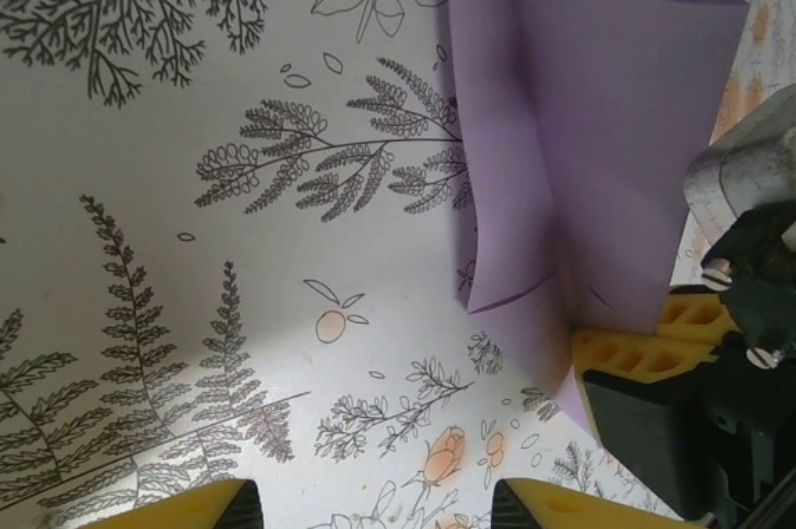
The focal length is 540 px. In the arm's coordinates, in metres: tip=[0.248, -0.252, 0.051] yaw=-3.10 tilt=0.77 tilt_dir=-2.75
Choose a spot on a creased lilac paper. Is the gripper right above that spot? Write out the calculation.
Creased lilac paper: pixel (592, 72)
Going straight down, the gripper lands at: (265, 434)
Offset right in the image ≈ 0.078 m
Offset up in the image ≈ 0.081 m
Image right, in the arm's axes = (cos(yaw), sin(yaw)) = (cos(-3.10), sin(-3.10)) = (-0.999, -0.042)
Image up, in the arm's axes = (-sin(yaw), cos(yaw)) = (0.042, -0.999)
Move = offset right * image right + offset up * image up = 0.078 * (-0.999, -0.042) + 0.081 * (0.042, -0.999) = (-0.075, -0.084) m
Goal = tip + move = (0.248, -0.252) + (-0.075, -0.084) = (0.173, -0.336) m
Length of the move = sqrt((-0.075)^2 + (-0.084)^2) = 0.113 m
Lined up (within 0.02 m)? 0.113 >= 0.02, so no
